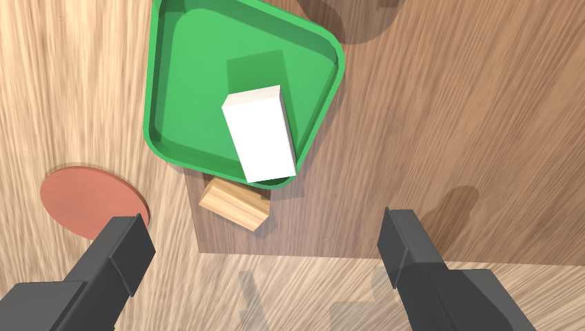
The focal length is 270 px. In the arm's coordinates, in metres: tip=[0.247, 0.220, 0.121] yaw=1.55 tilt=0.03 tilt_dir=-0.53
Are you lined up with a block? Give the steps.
Block: pixel (261, 133)
Spot straight below the gripper: (273, 151)
Gap right in the image ~ -0.007 m
Gap up in the image ~ 0.013 m
Image right, in the arm's axes = (cos(yaw), sin(yaw)) = (cos(1.55), sin(1.55)) = (0.021, 1.000)
Image up, in the arm's axes = (-sin(yaw), cos(yaw)) = (-1.000, 0.021)
Move = gap right * image right + gap up * image up = -0.007 * (0.021, 1.000) + 0.013 * (-1.000, 0.021) = (-0.013, -0.007) m
Target = tip + move = (0.247, 0.220) + (-0.013, -0.007) = (0.234, 0.213) m
Distance to move = sqrt((-0.013)**2 + (-0.007)**2) = 0.015 m
Lined up (within 0.02 m)? 0.015 < 0.02, so yes
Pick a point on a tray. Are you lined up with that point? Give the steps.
Tray: pixel (226, 63)
Spot straight below the gripper: (273, 151)
Gap right in the image ~ -0.028 m
Gap up in the image ~ 0.049 m
Image right, in the arm's axes = (cos(yaw), sin(yaw)) = (cos(1.55), sin(1.55)) = (0.021, 1.000)
Image up, in the arm's axes = (-sin(yaw), cos(yaw)) = (-1.000, 0.021)
Move = gap right * image right + gap up * image up = -0.028 * (0.021, 1.000) + 0.049 * (-1.000, 0.021) = (-0.050, -0.027) m
Target = tip + move = (0.247, 0.220) + (-0.050, -0.027) = (0.197, 0.193) m
Distance to move = sqrt((-0.050)**2 + (-0.027)**2) = 0.057 m
Lined up (within 0.02 m)? 0.057 >= 0.02, so no
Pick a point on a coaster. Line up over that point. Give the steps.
Coaster: pixel (90, 199)
Spot straight below the gripper: (273, 151)
Gap right in the image ~ -0.156 m
Gap up in the image ~ -0.058 m
Image right, in the arm's axes = (cos(yaw), sin(yaw)) = (cos(1.55), sin(1.55)) = (0.021, 1.000)
Image up, in the arm's axes = (-sin(yaw), cos(yaw)) = (-1.000, 0.021)
Move = gap right * image right + gap up * image up = -0.156 * (0.021, 1.000) + (-0.058) * (-1.000, 0.021) = (0.055, -0.157) m
Target = tip + move = (0.247, 0.220) + (0.055, -0.157) = (0.302, 0.063) m
Distance to move = sqrt(0.055**2 + (-0.157)**2) = 0.166 m
Lined up before moving (within 0.02 m)? 0.166 >= 0.02, so no
